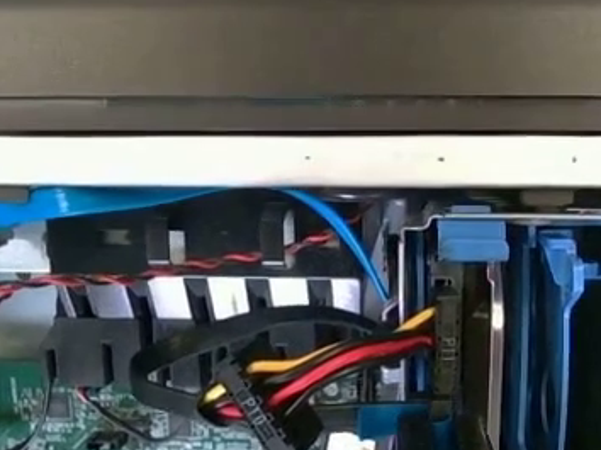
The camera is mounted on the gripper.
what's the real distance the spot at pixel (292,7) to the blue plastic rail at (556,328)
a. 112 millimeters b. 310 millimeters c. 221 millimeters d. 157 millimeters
a
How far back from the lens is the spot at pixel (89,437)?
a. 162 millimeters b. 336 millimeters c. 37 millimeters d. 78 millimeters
b
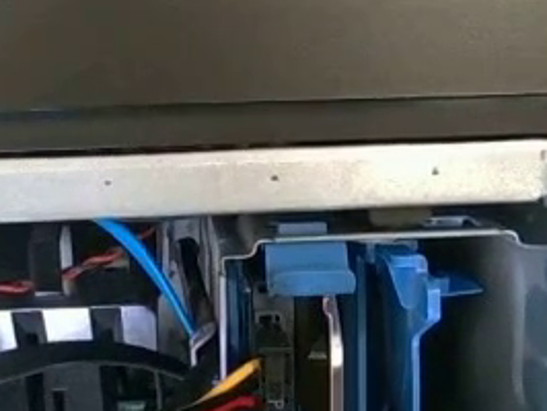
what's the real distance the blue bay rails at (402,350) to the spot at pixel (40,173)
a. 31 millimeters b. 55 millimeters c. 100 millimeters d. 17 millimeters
c
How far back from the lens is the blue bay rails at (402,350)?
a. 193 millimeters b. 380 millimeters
a
